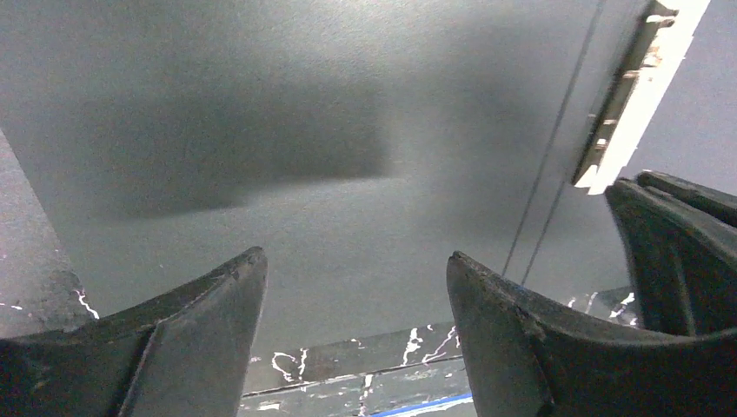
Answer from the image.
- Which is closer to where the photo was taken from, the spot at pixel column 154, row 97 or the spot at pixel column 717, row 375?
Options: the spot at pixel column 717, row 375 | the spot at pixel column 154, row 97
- the spot at pixel column 717, row 375
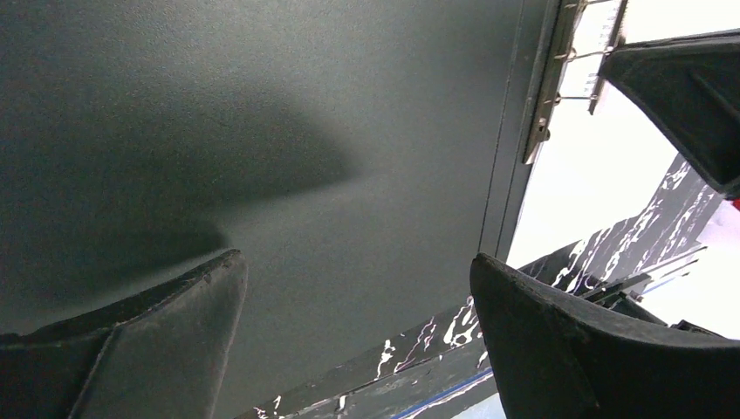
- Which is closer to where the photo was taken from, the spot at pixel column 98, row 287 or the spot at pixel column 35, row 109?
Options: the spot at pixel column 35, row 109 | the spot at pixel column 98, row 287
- the spot at pixel column 35, row 109
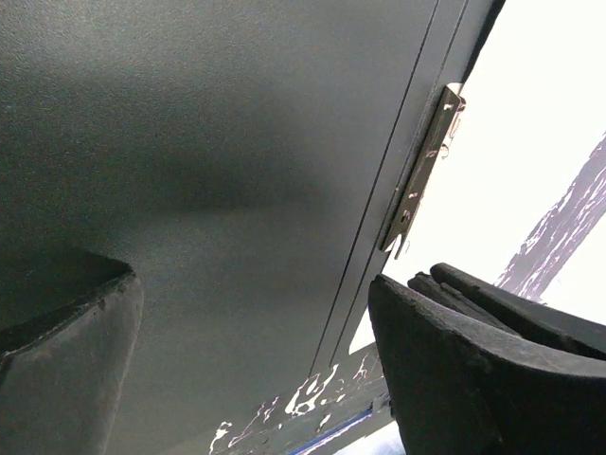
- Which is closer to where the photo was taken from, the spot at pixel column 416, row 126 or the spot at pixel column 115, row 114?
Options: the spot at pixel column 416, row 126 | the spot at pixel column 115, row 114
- the spot at pixel column 115, row 114
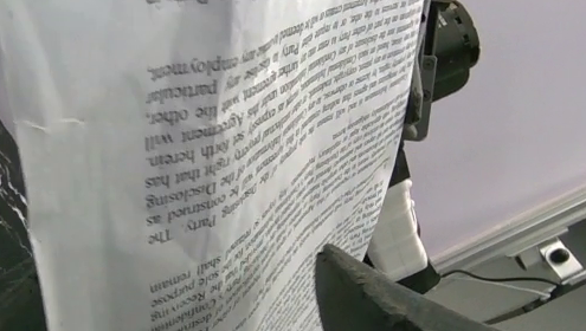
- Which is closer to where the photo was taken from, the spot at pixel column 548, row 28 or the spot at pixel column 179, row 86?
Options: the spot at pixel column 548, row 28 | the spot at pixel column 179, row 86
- the spot at pixel column 179, row 86
